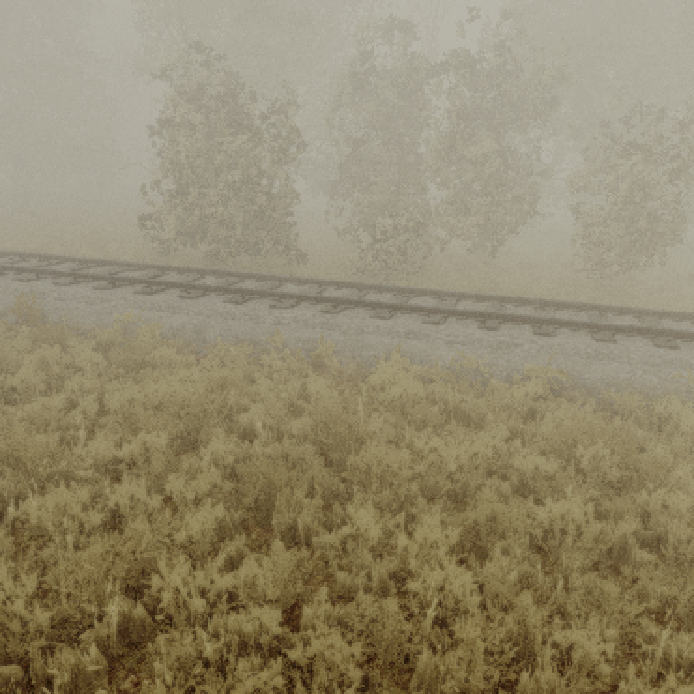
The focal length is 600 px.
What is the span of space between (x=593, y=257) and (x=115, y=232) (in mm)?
16977

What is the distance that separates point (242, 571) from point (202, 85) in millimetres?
15089

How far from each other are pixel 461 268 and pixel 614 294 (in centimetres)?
472

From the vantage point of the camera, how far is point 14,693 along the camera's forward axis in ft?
13.5

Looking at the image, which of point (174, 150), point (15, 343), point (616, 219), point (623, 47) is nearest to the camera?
point (15, 343)

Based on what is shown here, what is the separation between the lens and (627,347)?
961cm

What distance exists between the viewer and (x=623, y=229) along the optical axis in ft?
47.8

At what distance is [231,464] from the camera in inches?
262

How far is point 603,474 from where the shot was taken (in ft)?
20.5

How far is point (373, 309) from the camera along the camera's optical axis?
11.4 metres

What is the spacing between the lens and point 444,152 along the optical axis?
1666 centimetres

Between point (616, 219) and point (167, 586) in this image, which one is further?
point (616, 219)

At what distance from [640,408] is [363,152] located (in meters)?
14.0

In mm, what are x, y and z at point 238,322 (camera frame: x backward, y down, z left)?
(-11162, -436, 1937)

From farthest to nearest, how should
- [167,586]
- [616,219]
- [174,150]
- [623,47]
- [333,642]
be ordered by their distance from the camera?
[623,47]
[174,150]
[616,219]
[167,586]
[333,642]

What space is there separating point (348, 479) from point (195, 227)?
38.1ft

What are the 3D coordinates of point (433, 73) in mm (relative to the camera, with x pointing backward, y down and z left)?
(-17943, -8180, -2645)

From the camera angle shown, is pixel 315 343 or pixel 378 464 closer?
pixel 378 464

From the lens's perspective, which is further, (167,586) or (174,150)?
(174,150)

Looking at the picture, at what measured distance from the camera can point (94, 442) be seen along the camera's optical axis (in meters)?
6.75

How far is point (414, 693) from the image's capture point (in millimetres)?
3627

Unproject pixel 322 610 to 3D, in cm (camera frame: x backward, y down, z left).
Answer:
(-439, 194, 16)

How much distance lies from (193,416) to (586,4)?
81.2 ft
